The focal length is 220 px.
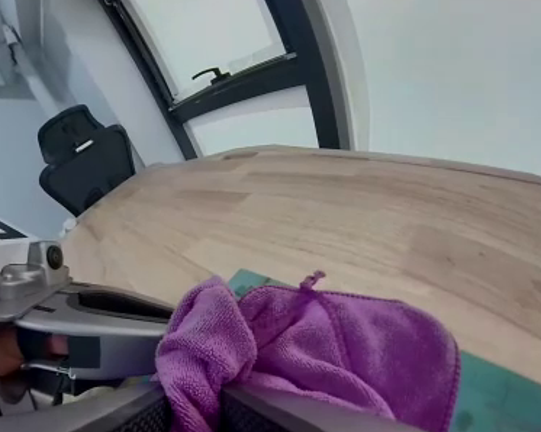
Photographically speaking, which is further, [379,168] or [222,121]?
[222,121]

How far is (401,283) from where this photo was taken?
16.6 centimetres

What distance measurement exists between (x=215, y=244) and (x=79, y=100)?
1.588 metres

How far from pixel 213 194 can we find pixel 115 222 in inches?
11.69

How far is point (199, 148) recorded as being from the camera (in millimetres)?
1270

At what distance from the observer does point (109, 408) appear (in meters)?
0.042

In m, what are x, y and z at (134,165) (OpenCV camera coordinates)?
(-0.707, -0.307, 1.055)

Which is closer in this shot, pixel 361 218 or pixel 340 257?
pixel 340 257

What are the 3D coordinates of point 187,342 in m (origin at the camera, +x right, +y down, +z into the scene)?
(-0.033, 0.053, 0.077)

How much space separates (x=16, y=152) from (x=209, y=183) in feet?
5.932

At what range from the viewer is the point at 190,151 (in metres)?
1.271

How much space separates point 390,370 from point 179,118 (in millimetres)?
1334

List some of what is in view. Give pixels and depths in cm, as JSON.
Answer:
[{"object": "purple microfibre cloth", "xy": [353, 347], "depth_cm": 11.7}]

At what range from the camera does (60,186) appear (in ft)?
2.290

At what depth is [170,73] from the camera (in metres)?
1.027

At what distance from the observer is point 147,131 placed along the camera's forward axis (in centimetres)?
106.6

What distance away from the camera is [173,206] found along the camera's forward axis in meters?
0.418

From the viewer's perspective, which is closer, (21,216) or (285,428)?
(285,428)
